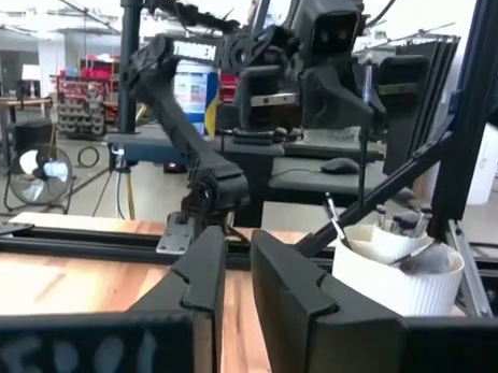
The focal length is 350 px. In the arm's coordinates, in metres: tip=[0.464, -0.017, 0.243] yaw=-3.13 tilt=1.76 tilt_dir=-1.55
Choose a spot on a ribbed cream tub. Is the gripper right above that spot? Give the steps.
Ribbed cream tub: at (400, 276)
Where the gripper would land: below the image
Gap right in the image: about 0.209 m
Gap up in the image: about 0.260 m
Image right, in the arm's axes = (cos(yaw), sin(yaw)) = (cos(-3.13), sin(-3.13)) = (-1.000, -0.012)
Image up, in the arm's axes = (-sin(yaw), cos(yaw)) = (0.012, -1.000)
Move = gap right * image right + gap up * image up = 0.209 * (-1.000, -0.012) + 0.260 * (0.012, -1.000) = (-0.206, -0.263) m
Target = tip + move = (0.464, -0.017) + (-0.206, -0.263) = (0.258, -0.280) m
Distance to move = sqrt((-0.206)^2 + (-0.263)^2) = 0.334 m
Lined up (within 0.02 m)? 0.334 >= 0.02, so no
